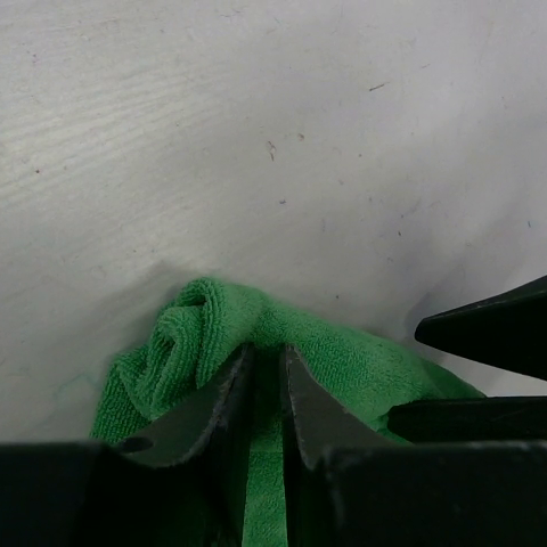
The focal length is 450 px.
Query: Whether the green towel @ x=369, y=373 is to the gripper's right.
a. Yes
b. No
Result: a
